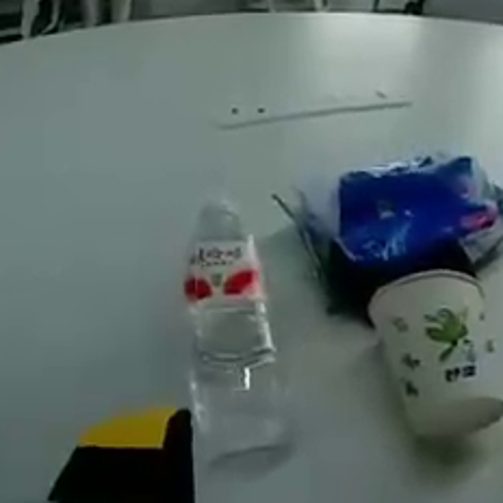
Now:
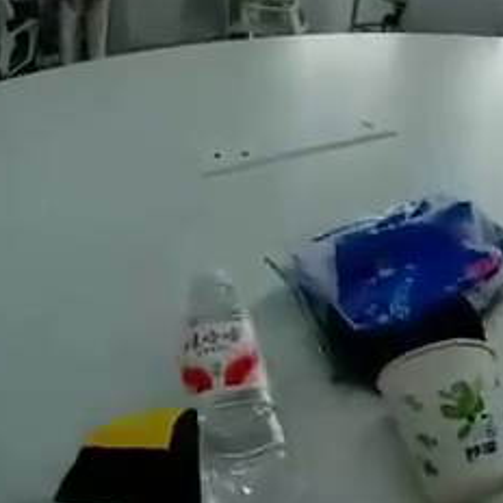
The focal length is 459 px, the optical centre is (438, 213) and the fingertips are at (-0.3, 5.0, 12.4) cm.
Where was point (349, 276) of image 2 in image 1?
[351, 210]
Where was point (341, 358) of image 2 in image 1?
[337, 290]
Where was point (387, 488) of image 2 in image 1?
[370, 413]
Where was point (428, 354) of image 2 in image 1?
[417, 282]
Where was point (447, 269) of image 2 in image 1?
[445, 218]
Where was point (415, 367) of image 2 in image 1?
[404, 293]
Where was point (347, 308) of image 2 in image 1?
[347, 242]
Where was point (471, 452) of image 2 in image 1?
[451, 373]
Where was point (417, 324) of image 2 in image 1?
[411, 261]
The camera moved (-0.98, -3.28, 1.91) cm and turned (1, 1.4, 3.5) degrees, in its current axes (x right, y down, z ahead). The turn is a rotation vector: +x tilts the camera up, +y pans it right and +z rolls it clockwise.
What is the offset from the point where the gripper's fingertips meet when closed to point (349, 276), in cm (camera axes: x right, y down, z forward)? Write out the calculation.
Same point in image 1: (351, 210)
Lens distortion: small
Without the rotation = (351, 210) rotated by (-1, -1.4, -3.5) degrees = (340, 224)
Shift in y = 224 - 276 = -52 px
Pixels from centre = 224 - 213 = 11 px
Depth = (focal length * move down - pixels from centre * move ahead) / shift = (459 * (-3.28) - 11 * 1.91) / (-52) = (-1505.52 - 21.01) / (-52) = -1526.53 / (-52) = 29.4 cm
Right of the camera = (x - centre x) * depth / focal length = (349 - 438) * 29.4 / 459 = -5.7 cm
Down from the camera = (y - centre y) * depth / focal length = (276 - 213) * 29.4 / 459 = 4.0 cm
From the fingertips = (right, down, depth) - fingertips = (-5.7, 4.0, 29.4) - (-0.3, 5.0, 12.4) = (-5.4, -1.0, 17.0) cm
Would closing now pinch that exact spot? no
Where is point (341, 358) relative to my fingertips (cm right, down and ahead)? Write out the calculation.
Same point in image 1: (337, 290)
Lens distortion: too large to triangulate
Depth: about 29.4 cm
Right of the camera: about -6.5 cm
Down from the camera: about 9.8 cm
From the fingertips = (right, down, depth) - fingertips = (-6.5, 9.8, 29.4) - (-0.3, 5.0, 12.4) = (-6.2, 4.8, 17.0) cm
Would closing now pinch that exact spot? no
